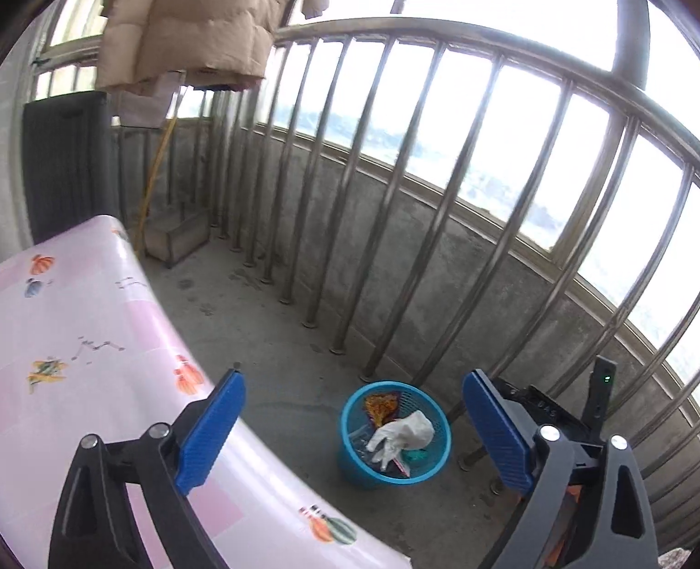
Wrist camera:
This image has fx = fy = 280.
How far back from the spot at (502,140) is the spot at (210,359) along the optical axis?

241 mm

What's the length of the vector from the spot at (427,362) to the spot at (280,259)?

707 mm

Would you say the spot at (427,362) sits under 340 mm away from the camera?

no

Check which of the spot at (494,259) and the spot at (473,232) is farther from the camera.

the spot at (473,232)

